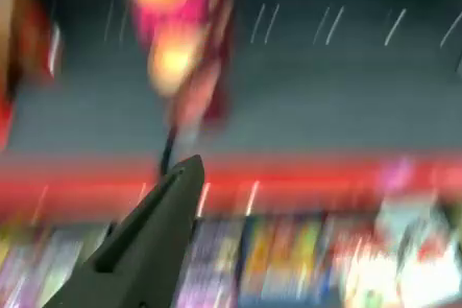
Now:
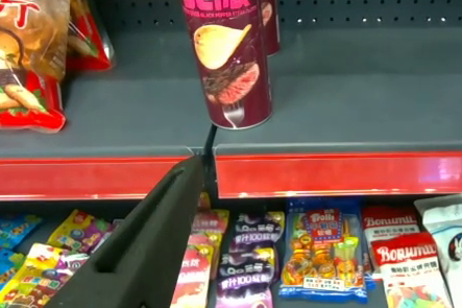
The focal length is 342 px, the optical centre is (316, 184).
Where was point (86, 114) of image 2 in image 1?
[32, 128]
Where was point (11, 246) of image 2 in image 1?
out of view
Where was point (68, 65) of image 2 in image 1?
[8, 74]
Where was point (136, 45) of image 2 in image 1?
[84, 52]
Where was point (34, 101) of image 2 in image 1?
out of view
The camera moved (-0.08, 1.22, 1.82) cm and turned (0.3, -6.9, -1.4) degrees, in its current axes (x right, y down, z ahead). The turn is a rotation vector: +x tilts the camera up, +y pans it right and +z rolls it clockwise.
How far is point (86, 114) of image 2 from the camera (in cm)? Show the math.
In image 1: (32, 128)
Lens distortion: too large to triangulate
Depth ≈ 35.3 cm
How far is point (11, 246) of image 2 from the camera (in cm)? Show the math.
In image 1: out of view, so can't triangulate
Depth ≈ 75.5 cm
